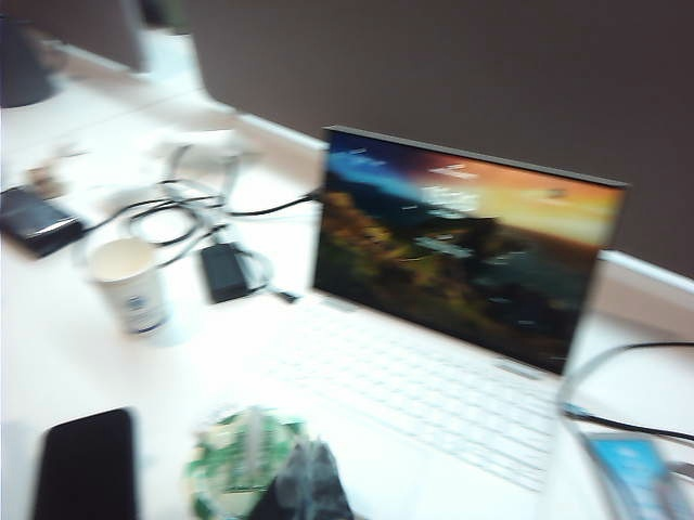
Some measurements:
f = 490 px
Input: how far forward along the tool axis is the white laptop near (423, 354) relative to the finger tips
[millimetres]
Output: 323 millimetres
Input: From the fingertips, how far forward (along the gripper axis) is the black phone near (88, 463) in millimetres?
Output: 202 millimetres
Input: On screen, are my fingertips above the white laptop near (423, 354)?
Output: No
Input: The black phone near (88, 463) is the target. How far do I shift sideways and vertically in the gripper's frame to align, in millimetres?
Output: Left: 222 millimetres; down: 288 millimetres
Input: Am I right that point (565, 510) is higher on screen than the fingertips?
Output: No
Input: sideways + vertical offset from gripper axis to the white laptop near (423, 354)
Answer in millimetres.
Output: Right: 75 millimetres; down: 271 millimetres
